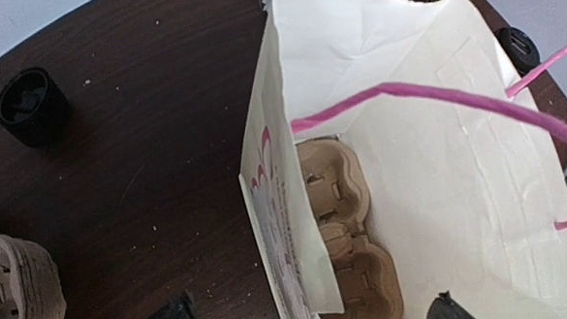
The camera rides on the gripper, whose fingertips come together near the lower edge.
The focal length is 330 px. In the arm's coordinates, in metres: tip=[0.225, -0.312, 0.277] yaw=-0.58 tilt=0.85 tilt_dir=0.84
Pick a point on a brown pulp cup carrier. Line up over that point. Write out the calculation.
Brown pulp cup carrier: pixel (339, 196)
Where the gripper would land: (275, 291)
Gap right in the picture: about 0.066 m
Gap up in the picture: about 0.103 m
Picture right, in the arm's axes = (cos(yaw), sin(yaw)) = (cos(-0.58), sin(-0.58)) = (0.836, -0.548)
Picture up, in the arm's axes = (-sin(yaw), cos(yaw)) = (0.548, 0.836)
Move = gap right * picture right + gap up * picture up = 0.066 * (0.836, -0.548) + 0.103 * (0.548, 0.836) = (0.112, 0.050) m
New position = tip + move = (0.225, -0.312) + (0.112, 0.050) = (0.337, -0.262) m
Distance to move = sqrt(0.112^2 + 0.050^2) = 0.123 m
Already lined up (within 0.02 m)? 0.123 >= 0.02, so no
